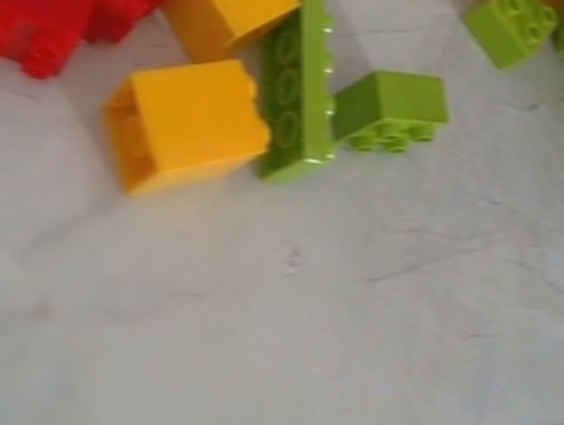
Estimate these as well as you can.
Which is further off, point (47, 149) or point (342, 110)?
Point (342, 110).
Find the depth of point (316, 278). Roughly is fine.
0.26 metres.
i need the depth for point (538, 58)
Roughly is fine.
0.35 metres.
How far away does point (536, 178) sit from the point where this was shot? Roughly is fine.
0.33 metres.
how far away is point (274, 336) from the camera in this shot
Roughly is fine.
0.25 metres.
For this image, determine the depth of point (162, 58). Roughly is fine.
0.24 metres.
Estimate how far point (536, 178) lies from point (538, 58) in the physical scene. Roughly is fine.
0.06 metres.
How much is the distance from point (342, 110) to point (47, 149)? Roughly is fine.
0.11 metres.
